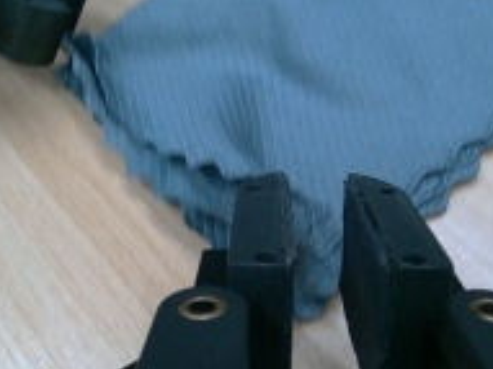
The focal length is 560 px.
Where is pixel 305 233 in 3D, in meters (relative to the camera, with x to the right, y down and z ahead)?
(0.014, 0.012, 0.131)

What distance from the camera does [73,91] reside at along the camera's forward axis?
0.187 m

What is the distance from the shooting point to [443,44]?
169 millimetres

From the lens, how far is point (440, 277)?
2.70 inches

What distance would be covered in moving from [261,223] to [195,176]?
66 mm

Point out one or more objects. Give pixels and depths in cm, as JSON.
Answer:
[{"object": "cloth", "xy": [344, 63], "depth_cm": 16.2}]

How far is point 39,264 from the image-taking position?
0.491 ft

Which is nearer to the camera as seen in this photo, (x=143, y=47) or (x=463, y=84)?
(x=463, y=84)

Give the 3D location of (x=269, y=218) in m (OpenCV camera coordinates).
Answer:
(0.004, 0.005, 0.084)

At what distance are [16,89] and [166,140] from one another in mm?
74

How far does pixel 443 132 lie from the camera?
0.150 meters

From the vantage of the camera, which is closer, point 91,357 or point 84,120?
point 91,357

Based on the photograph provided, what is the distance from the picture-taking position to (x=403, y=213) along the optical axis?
83 mm

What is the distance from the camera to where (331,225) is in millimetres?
131

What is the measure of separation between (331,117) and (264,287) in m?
0.090

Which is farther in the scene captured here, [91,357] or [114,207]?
[114,207]

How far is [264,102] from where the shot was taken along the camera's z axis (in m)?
0.155

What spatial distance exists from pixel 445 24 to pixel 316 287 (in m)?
0.101
